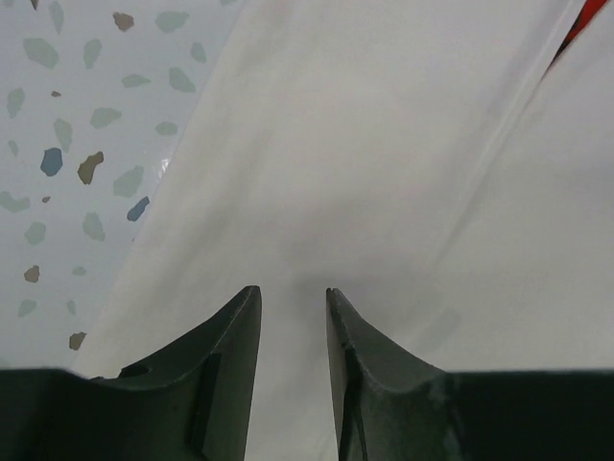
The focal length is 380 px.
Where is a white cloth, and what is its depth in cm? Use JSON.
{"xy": [348, 127], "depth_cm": 17.9}
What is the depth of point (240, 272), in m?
0.193
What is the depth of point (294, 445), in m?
0.202
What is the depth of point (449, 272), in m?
0.181
